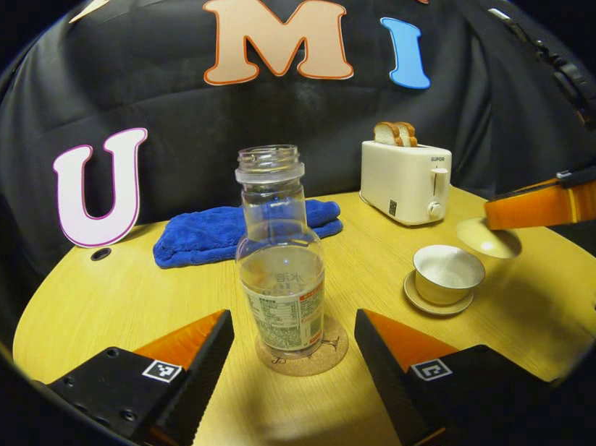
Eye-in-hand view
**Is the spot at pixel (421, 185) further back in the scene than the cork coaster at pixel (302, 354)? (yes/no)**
yes

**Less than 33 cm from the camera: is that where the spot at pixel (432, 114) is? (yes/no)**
no

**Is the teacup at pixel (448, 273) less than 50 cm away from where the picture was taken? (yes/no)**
yes

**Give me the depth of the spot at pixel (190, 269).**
approx. 31.3 cm

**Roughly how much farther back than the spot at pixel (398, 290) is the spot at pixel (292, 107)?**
approx. 21.4 cm

